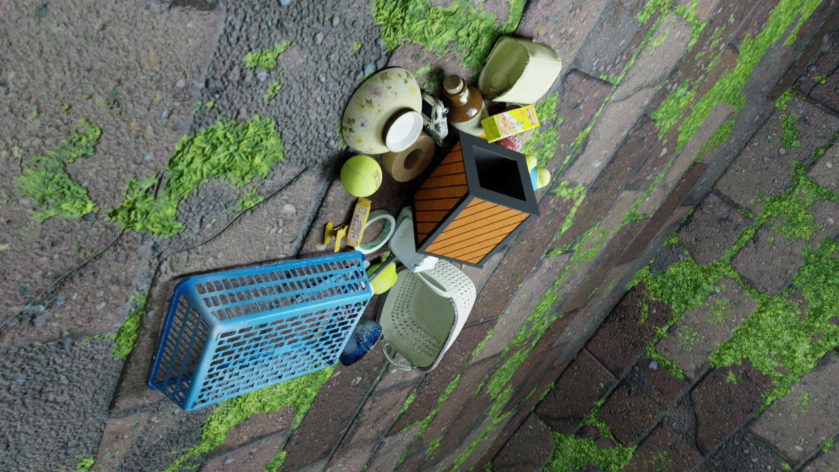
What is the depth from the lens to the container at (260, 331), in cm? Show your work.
Opposite edges: (154, 353), (372, 291)
Physical size across the line of sight: about 39.1 cm
Apparent size = sqrt((372 - 154)^2 + (353 - 291)^2) = 227 px
Focal length: about 600 px
Depth = focal length * physical size / apparent size = 600 * 39.1 / 227 = 103.3 cm
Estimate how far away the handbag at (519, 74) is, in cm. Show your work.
Opposite edges: (481, 69), (561, 69)
Physical size across the line of sight: about 13.8 cm
Apparent size = 561 - 481 = 80 px
Depth = focal length * physical size / apparent size = 600 * 13.8 / 80 = 103.5 cm
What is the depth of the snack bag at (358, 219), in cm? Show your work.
Opposite edges: (365, 198), (351, 246)
Physical size across the line of sight: about 8.8 cm
Apparent size = sqrt((365 - 351)^2 + (246 - 198)^2) = 50 px
Depth = focal length * physical size / apparent size = 600 * 8.8 / 50 = 105.6 cm
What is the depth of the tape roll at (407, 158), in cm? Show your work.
Opposite edges: (386, 172), (435, 142)
Physical size across the line of sight: about 9.7 cm
Apparent size = sqrt((435 - 386)^2 + (172 - 142)^2) = 57 px
Depth = focal length * physical size / apparent size = 600 * 9.7 / 57 = 102.1 cm
